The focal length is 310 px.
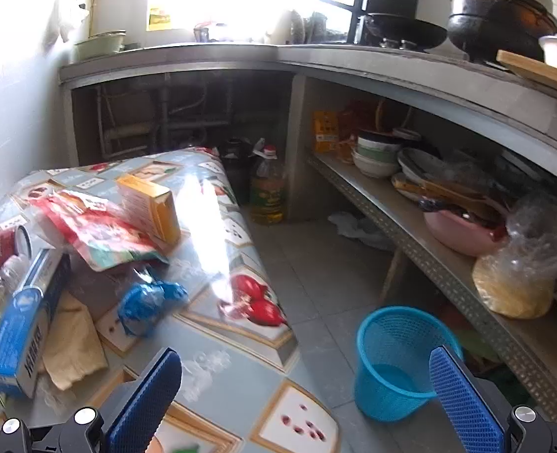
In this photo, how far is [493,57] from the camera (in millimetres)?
497

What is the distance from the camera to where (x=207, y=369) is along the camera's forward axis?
0.243m

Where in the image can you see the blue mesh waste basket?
(399, 363)

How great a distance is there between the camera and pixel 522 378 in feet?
1.223

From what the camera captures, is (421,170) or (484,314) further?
(421,170)

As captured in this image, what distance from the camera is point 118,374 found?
22.9 cm

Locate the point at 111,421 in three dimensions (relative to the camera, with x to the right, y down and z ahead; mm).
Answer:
(-48, 50, 62)

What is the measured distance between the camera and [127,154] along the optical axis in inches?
62.00

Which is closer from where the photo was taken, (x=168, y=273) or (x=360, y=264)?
(x=168, y=273)

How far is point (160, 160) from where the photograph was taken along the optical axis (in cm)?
71.3

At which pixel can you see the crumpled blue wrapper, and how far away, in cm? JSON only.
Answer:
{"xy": [151, 301], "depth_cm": 26.1}

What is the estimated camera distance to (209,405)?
0.213 metres

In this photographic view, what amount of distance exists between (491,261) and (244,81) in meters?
1.388

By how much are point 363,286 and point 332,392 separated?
447mm

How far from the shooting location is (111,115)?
1.464 metres

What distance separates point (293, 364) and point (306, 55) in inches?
38.25

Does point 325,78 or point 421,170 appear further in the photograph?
point 325,78

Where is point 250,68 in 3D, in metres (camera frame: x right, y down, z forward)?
(-0.131, -0.686, 1.201)

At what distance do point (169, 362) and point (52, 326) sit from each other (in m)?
0.270
